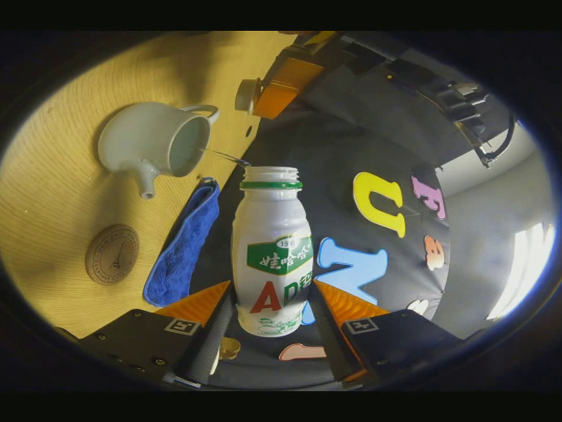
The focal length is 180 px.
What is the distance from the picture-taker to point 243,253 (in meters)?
0.105

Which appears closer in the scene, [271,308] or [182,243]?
[271,308]

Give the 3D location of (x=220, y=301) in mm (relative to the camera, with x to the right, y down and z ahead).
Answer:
(-39, 68, 100)

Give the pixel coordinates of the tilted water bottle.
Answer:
(273, 252)

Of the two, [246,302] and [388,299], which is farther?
[388,299]

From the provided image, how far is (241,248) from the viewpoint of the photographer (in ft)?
0.346

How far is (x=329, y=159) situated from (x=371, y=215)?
27.5cm

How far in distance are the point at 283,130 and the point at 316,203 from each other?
32.5 centimetres

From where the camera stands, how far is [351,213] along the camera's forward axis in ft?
1.916

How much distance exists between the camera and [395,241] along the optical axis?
577 mm

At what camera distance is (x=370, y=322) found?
2.55 inches

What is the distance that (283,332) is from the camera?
0.116m

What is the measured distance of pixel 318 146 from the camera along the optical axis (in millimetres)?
597

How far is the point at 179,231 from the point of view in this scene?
0.252 metres

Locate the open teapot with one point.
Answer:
(151, 143)

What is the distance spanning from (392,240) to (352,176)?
1.037ft

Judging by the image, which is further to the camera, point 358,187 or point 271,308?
point 358,187

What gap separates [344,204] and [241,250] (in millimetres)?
540

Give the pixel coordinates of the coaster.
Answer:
[112, 254]

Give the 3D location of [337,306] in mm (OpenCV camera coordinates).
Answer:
(39, 68, 94)
